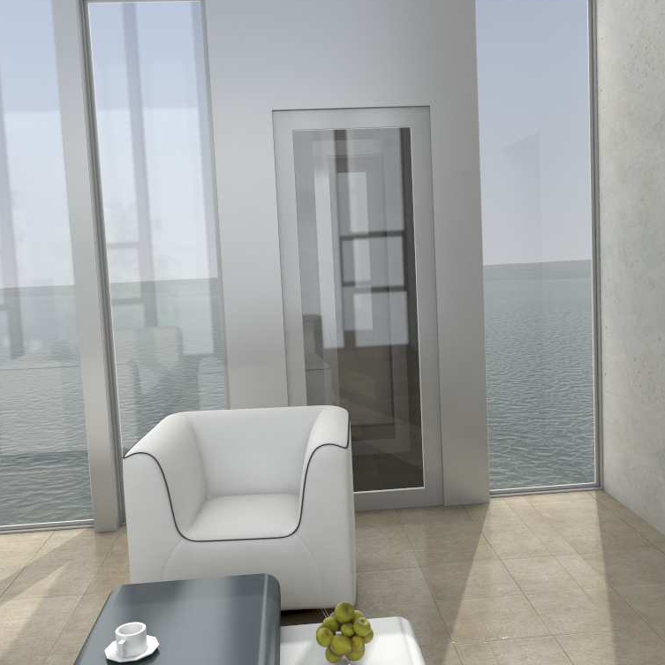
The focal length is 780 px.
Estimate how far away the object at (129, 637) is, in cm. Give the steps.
Edges: (131, 622), (131, 657)
Actual size: about 9.0 cm
Apparent size = 657 - 622 = 35 px
Distance = focal length * actual size / apparent size = 780 * 9.0 / 35 = 200.6 cm
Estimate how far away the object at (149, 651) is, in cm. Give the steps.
Edges: (105, 654), (159, 644)
Actual size: about 14.1 cm
Apparent size = sqrt((159 - 105)^2 + (654 - 644)^2) = 55 px
Distance = focal length * actual size / apparent size = 780 * 14.1 / 55 = 200.0 cm
